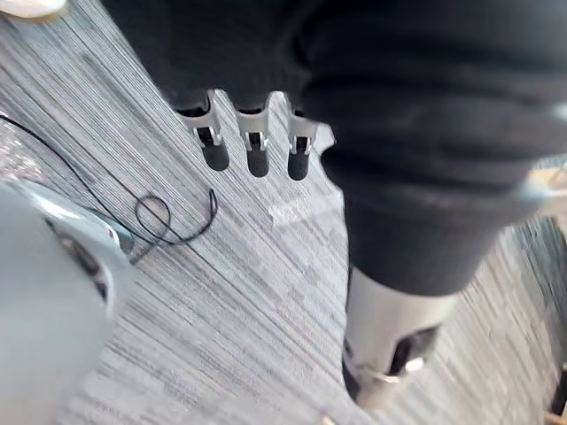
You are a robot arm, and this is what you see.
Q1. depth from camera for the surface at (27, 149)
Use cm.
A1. 44.5 cm

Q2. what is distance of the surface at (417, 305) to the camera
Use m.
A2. 0.070 m

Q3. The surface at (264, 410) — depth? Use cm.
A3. 67.8 cm

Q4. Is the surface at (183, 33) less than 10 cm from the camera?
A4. yes

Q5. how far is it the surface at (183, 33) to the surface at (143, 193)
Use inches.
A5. 21.0 in

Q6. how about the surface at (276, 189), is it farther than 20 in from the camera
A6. yes

